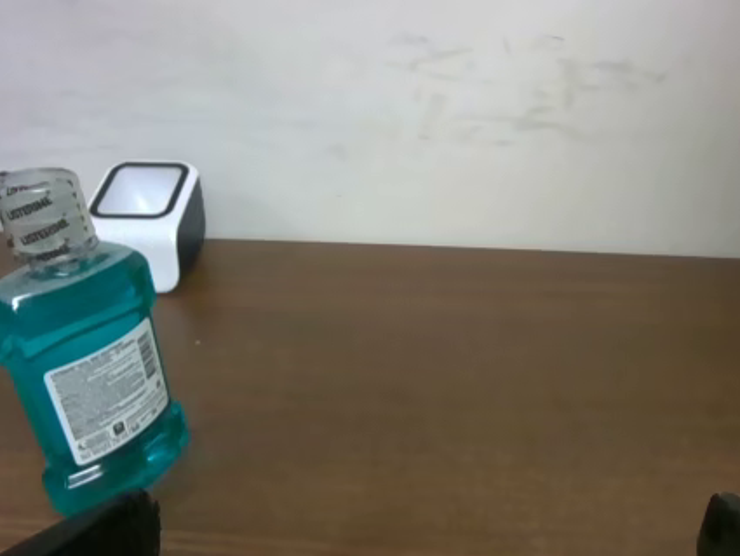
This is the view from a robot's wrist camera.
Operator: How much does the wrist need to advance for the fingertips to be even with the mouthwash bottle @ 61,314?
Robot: about 5.9 in
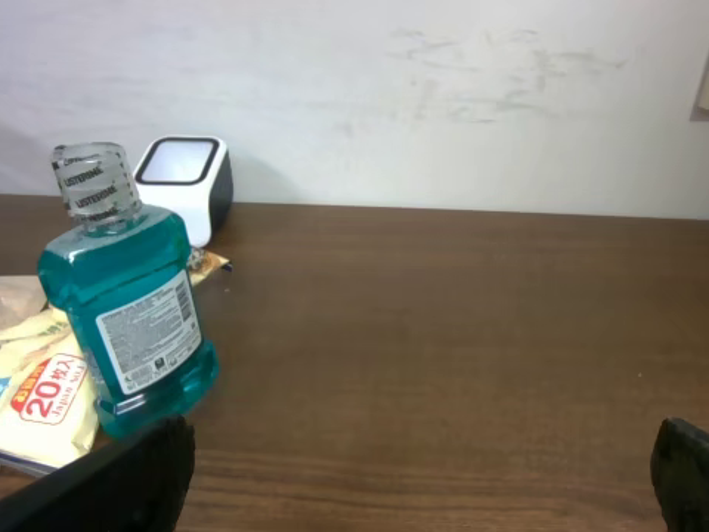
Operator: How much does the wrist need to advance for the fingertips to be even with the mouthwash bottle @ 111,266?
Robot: about 5.9 in
